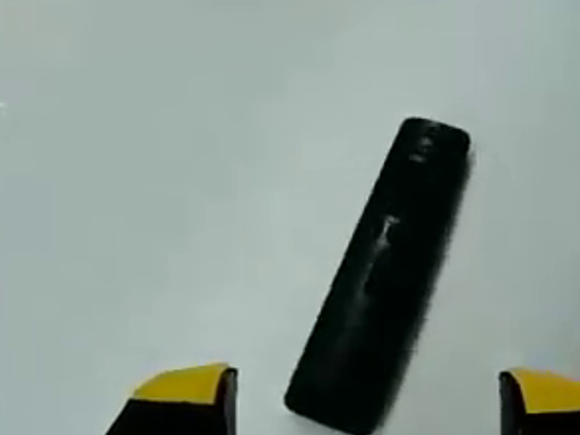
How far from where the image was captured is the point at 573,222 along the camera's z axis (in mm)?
178

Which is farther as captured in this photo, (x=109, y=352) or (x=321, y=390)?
(x=109, y=352)

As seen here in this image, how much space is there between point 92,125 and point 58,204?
0.205ft

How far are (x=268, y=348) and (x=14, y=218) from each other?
20.2 centimetres

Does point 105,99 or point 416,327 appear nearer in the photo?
point 416,327

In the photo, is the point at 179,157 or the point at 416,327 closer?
the point at 416,327

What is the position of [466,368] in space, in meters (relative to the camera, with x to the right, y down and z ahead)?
(0.073, 0.068, 0.162)

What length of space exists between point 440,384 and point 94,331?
17.3 cm

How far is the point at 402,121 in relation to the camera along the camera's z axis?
225 mm

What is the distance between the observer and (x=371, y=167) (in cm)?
21.6

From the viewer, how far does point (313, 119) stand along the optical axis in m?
0.237

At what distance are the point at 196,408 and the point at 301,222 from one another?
0.431 ft

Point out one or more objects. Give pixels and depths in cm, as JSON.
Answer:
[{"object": "bench", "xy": [113, 169], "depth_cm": 24.9}]

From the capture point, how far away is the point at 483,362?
0.162 m

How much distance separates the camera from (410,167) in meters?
0.194

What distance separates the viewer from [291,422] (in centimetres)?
16.8

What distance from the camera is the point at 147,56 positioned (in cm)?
29.4

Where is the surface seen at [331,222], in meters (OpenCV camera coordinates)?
(0.020, 0.003, 0.206)
